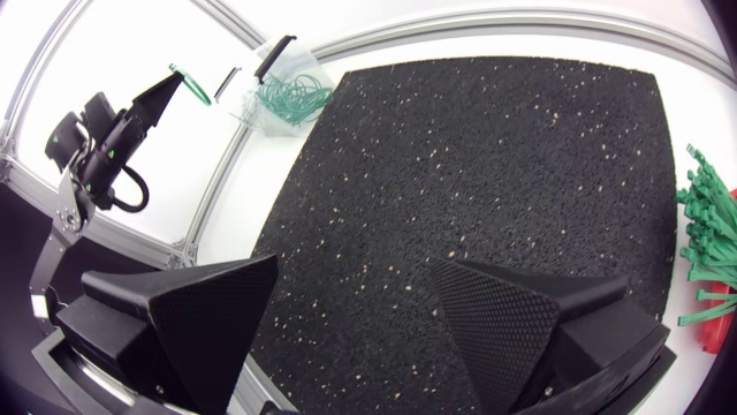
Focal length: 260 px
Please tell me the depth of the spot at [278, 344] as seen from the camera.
About 338 millimetres
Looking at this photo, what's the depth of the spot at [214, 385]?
About 54 millimetres
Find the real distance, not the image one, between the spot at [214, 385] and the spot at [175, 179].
About 788 millimetres
